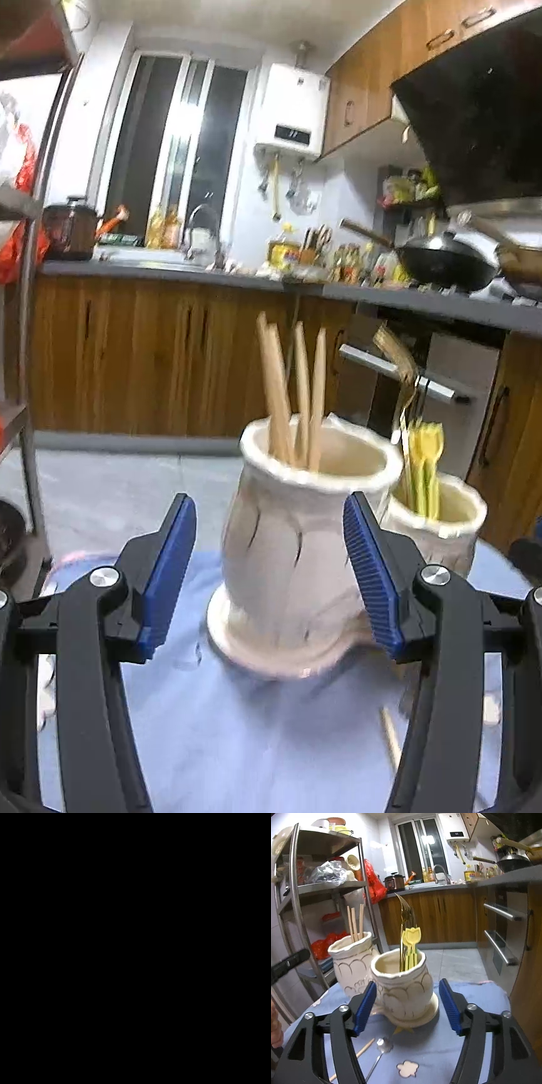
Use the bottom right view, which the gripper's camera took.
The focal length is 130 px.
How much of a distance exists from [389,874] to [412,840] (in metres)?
0.800

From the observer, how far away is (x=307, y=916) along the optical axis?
70.8cm

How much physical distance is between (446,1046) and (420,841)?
248.3 cm

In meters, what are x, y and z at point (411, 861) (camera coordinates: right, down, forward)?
(0.081, -1.493, 1.844)

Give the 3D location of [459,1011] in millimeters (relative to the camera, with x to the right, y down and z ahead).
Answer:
(33, 39, 67)

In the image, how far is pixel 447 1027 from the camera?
7.01 inches

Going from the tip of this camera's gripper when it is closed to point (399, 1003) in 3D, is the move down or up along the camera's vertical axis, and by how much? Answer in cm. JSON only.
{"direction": "down", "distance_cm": 3.3}

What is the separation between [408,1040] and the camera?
0.170m

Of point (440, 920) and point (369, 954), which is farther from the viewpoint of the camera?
point (440, 920)

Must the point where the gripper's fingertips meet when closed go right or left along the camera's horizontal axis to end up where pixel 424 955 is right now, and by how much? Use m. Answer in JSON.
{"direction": "right", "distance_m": 0.022}

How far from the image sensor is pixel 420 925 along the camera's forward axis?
5.136 ft

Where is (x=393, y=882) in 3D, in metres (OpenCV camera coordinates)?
(-0.178, -0.874, 1.539)

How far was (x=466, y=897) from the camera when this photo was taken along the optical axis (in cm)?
124.7

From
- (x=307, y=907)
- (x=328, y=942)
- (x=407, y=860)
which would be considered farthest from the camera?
(x=407, y=860)

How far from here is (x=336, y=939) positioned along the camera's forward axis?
2.204 ft

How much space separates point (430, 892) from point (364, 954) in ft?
4.526

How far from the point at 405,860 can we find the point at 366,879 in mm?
1523

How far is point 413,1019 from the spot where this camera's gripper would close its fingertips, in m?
0.093

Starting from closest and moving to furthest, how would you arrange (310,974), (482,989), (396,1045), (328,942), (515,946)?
(396,1045) → (482,989) → (515,946) → (310,974) → (328,942)

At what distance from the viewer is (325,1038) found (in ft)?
0.549

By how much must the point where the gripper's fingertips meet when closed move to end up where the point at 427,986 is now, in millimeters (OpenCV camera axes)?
(25, 13, 43)

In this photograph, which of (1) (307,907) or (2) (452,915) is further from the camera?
(2) (452,915)

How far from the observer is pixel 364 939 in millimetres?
185

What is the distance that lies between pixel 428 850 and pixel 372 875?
1.197m

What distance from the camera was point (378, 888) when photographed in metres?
1.308

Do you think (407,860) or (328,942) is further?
(407,860)

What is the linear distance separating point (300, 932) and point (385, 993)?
495 mm
